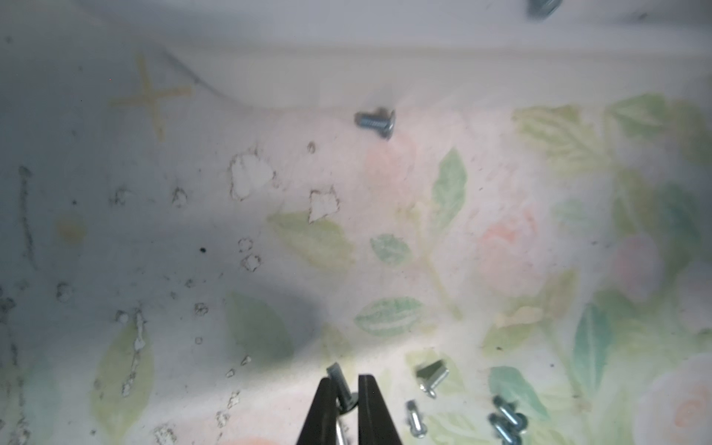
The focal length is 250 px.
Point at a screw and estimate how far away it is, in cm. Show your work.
Position in the image: (382, 122)
Opposite edges: (359, 126), (394, 124)
Apparent size = √((394 − 359)² + (126 − 124)²) = 35 px
Physical size ≈ 1.6 cm
Distance from the camera = focal length × physical size / apparent size = 250 × 1.6 / 35 = 11.4 cm
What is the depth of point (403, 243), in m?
0.125
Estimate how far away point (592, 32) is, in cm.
12.3
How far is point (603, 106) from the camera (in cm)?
12.9
